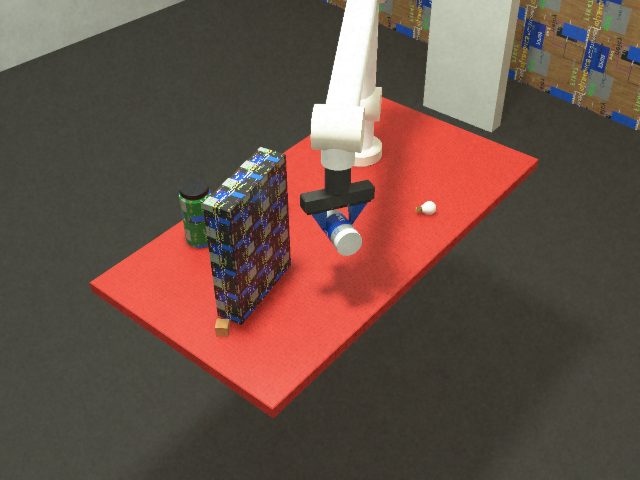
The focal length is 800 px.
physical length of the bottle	0.1m
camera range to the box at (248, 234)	1.5m
